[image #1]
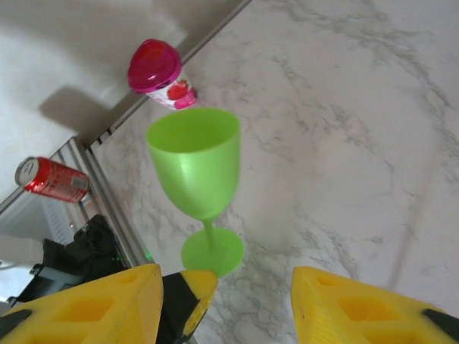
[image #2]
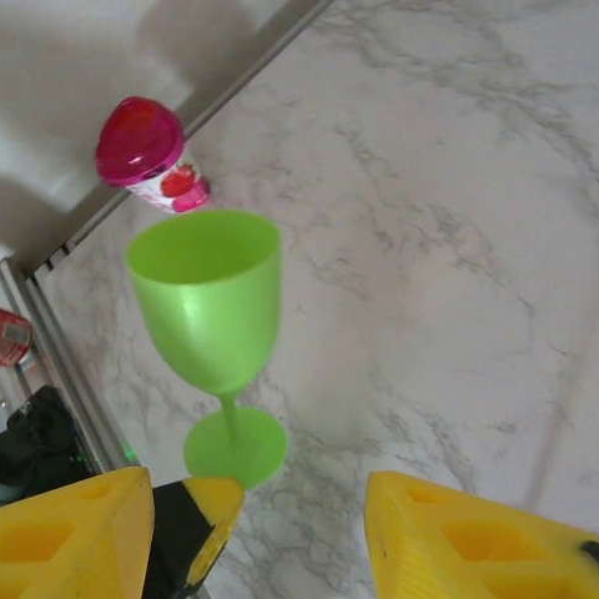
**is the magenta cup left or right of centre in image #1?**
left

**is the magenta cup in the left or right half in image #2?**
left

